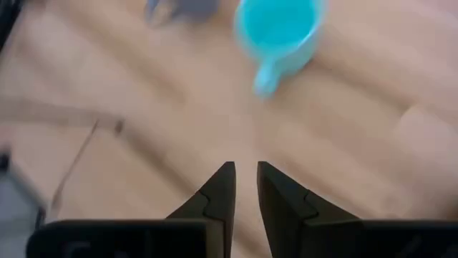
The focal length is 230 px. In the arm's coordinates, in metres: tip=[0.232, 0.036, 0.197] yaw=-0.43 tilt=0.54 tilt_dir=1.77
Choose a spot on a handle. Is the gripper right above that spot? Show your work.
Handle: pixel (268, 76)
Spot straight below the gripper: (290, 155)
Error right in the picture ~ -0.017 m
Error up in the picture ~ 0.087 m
Picture right, in the arm's axes = (cos(yaw), sin(yaw)) = (cos(-0.43), sin(-0.43)) = (0.909, -0.417)
Picture up, in the arm's axes = (-sin(yaw), cos(yaw)) = (0.417, 0.909)
Move = error right * picture right + error up * picture up = -0.017 * (0.909, -0.417) + 0.087 * (0.417, 0.909) = (0.021, 0.086) m
New position = tip + move = (0.232, 0.036) + (0.021, 0.086) = (0.253, 0.122) m
Length of the move = sqrt(0.021**2 + 0.086**2) = 0.089 m
Lined up (within 0.02 m)? 0.089 >= 0.02, so no
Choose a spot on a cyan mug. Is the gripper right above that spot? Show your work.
Cyan mug: pixel (277, 24)
Spot straight below the gripper: (290, 155)
Error right in the picture ~ -0.013 m
Error up in the picture ~ 0.175 m
Picture right, in the arm's axes = (cos(yaw), sin(yaw)) = (cos(-0.43), sin(-0.43)) = (0.909, -0.417)
Picture up, in the arm's axes = (-sin(yaw), cos(yaw)) = (0.417, 0.909)
Move = error right * picture right + error up * picture up = -0.013 * (0.909, -0.417) + 0.175 * (0.417, 0.909) = (0.061, 0.164) m
New position = tip + move = (0.232, 0.036) + (0.061, 0.164) = (0.293, 0.200) m
Length of the move = sqrt(0.061**2 + 0.164**2) = 0.175 m
Lined up (within 0.02 m)? 0.175 >= 0.02, so no
